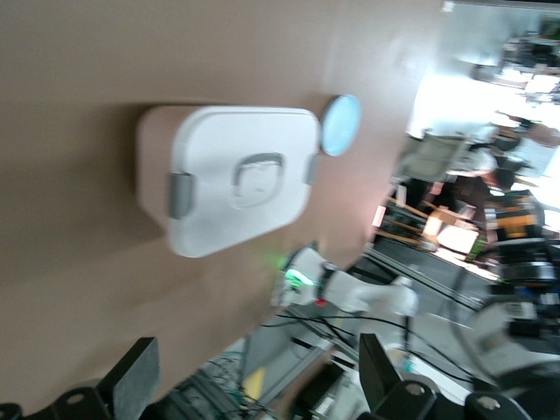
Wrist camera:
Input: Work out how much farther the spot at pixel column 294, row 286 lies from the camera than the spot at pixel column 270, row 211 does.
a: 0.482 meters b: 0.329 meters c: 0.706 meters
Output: a
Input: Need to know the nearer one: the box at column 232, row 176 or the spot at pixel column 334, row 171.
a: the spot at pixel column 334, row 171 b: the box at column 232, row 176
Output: b
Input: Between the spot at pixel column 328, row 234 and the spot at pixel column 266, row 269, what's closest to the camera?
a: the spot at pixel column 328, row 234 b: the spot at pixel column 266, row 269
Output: b
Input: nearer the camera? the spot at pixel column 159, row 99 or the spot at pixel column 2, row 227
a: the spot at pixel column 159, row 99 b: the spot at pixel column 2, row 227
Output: b
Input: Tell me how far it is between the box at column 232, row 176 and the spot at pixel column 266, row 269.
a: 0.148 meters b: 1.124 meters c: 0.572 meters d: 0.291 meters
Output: c
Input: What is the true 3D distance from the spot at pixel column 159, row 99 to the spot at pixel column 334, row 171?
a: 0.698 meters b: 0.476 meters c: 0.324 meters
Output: a
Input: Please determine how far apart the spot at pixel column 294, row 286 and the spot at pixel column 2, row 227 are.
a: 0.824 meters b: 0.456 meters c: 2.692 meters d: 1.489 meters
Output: a
